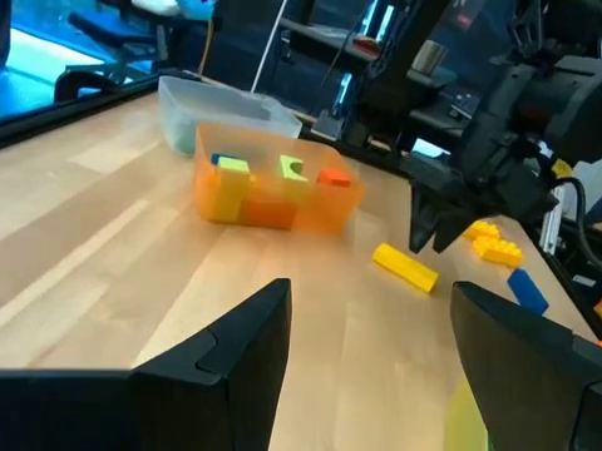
The point at x=430, y=347 and the point at x=182, y=184 differ in depth, and the closer of them is the point at x=430, y=347.
The range from the camera to the point at x=64, y=181 is 42.1 centimeters.
The real-world distance between the point at x=182, y=184 and the point at x=13, y=118 is approximately 18.7 centimeters.
Comparing how far the point at x=203, y=321 and the point at x=13, y=118 are from the camera, the farther is the point at x=13, y=118.
The camera sees the point at x=309, y=39 at a depth of 110.9 centimeters.
Measured in 3D, the distance from the point at x=309, y=39 to the point at x=203, y=321 is 98.5 centimeters.
